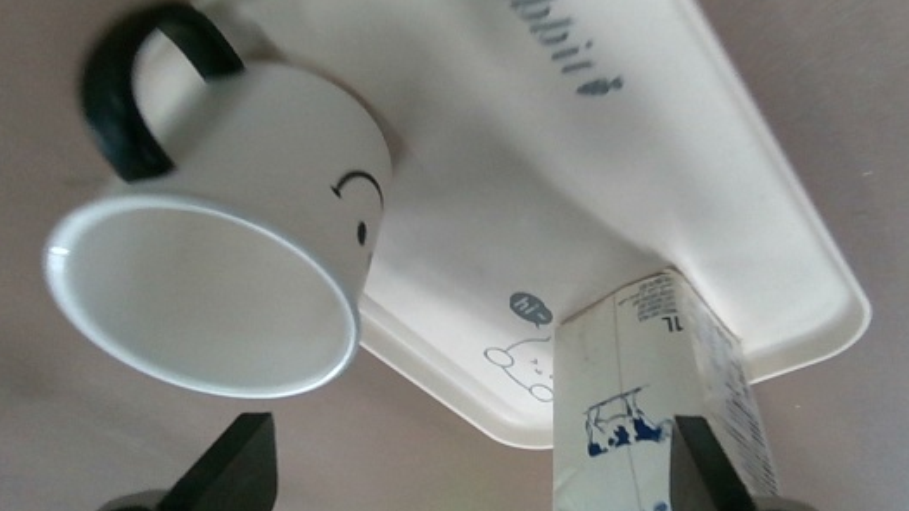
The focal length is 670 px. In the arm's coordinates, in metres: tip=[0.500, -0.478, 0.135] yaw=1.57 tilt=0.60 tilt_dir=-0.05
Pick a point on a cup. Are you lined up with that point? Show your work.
Cup: at (216, 264)
Where the gripper would land if lowered vertically: (497, 141)
Offset right in the picture ≈ -0.107 m
Offset up in the picture ≈ -0.028 m
Picture right, in the arm's axes = (cos(yaw), sin(yaw)) = (cos(1.57), sin(1.57)) = (0.001, 1.000)
Picture up, in the arm's axes = (-sin(yaw), cos(yaw)) = (-1.000, 0.001)
Move = offset right × picture right + offset up × picture up = -0.107 × (0.001, 1.000) + (-0.028) × (-1.000, 0.001) = (0.028, -0.107) m
Target = tip + move = (0.500, -0.478) + (0.028, -0.107) = (0.528, -0.585) m
Distance to move = √(0.028² + (-0.107)²) = 0.111 m
Lined up (within 0.02 m)? 0.111 ≥ 0.02, so no
